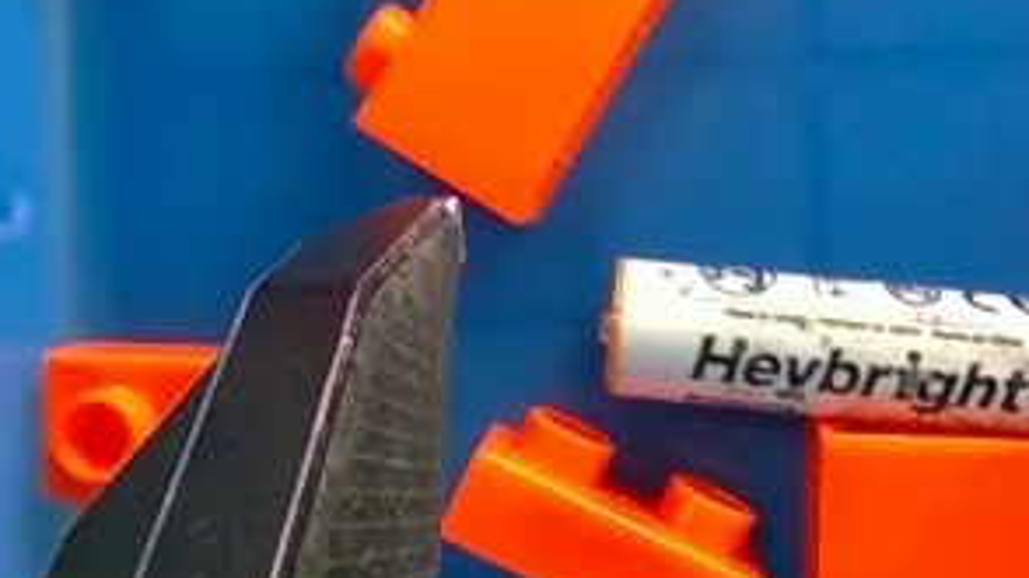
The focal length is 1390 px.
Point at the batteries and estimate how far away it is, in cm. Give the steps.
Pixel: (859, 348)
Endpoints: (846, 417), (859, 281)
Size in the image = sqrt((859 - 846)**2 + (417 - 281)**2) = 137 px
Physical size ~ 1.3 cm
Depth = focal length * physical size / size in the image = 1390 * 1.3 / 137 = 13.2 cm
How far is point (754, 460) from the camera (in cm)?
14.5
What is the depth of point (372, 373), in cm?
7.9
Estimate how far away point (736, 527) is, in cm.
13.7
